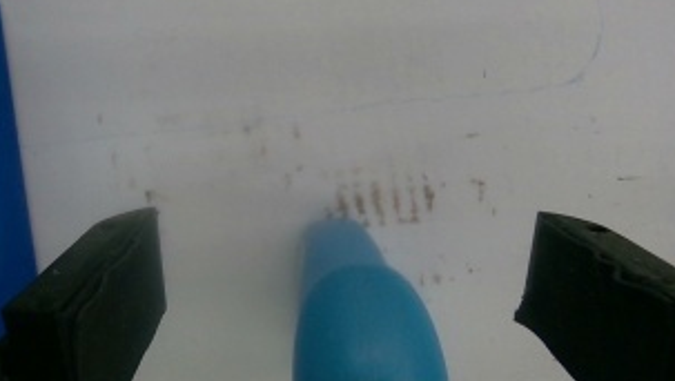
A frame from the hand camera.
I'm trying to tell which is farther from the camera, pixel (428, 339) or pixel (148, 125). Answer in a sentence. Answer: Checking pixel (428, 339) against pixel (148, 125), the farther from the camera turns out to be pixel (148, 125).
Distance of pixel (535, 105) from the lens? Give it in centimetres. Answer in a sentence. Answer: In this image, the depth of pixel (535, 105) is roughly 32.4 centimeters.
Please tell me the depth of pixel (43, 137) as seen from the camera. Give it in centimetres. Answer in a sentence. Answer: The photo places pixel (43, 137) at a depth of 29.4 centimeters.
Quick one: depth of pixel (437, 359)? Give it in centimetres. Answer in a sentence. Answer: The distance from the camera to pixel (437, 359) is 16.3 centimeters.
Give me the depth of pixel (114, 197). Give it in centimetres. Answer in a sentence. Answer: The camera is separated from pixel (114, 197) by 30.1 centimeters.
